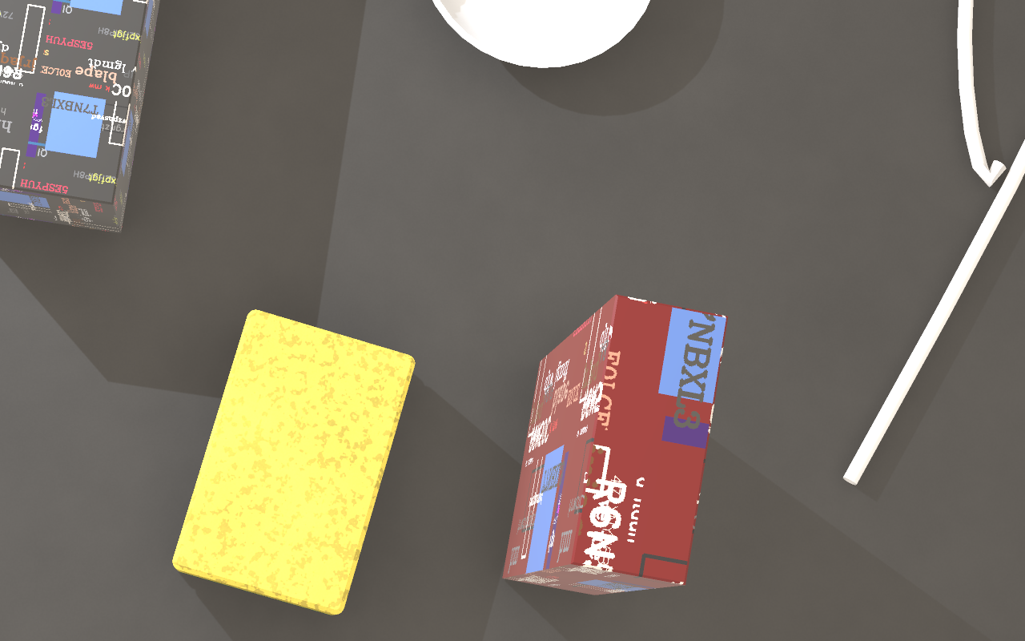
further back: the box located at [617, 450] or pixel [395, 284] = pixel [395, 284]
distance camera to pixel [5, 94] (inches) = 34.3
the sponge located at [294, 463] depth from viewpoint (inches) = 35.2
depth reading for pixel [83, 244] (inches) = 36.7
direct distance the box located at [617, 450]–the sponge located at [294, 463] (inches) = 7.4
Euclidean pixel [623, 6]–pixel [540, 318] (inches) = 5.7
